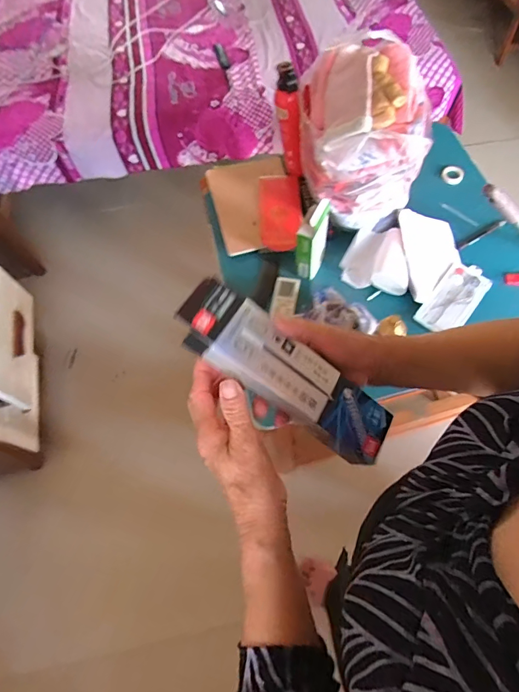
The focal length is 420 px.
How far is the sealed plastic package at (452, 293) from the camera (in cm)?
85.0
